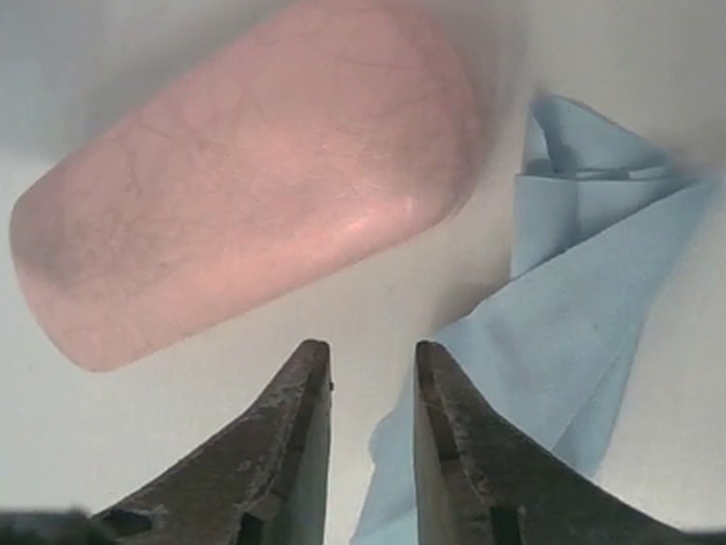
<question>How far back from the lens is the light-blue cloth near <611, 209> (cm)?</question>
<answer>The depth of the light-blue cloth near <611, 209> is 18.3cm.</answer>
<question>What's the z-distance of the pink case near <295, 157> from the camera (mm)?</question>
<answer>The camera is separated from the pink case near <295, 157> by 186mm.</answer>
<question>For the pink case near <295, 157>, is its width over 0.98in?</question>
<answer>yes</answer>
